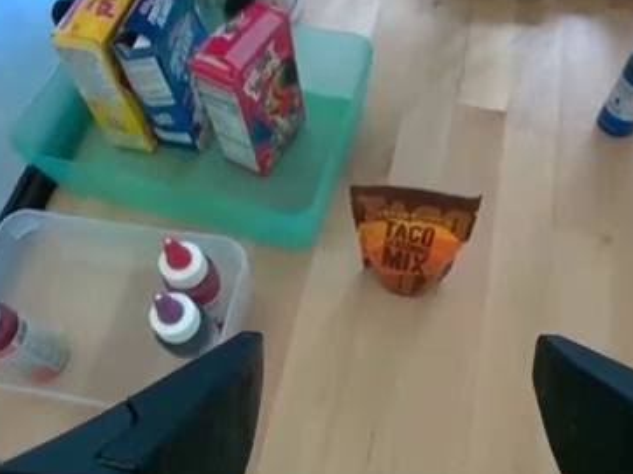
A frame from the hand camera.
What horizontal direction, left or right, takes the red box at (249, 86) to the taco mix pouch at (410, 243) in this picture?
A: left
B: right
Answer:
B
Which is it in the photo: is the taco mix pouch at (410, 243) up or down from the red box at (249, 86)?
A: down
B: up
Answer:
A
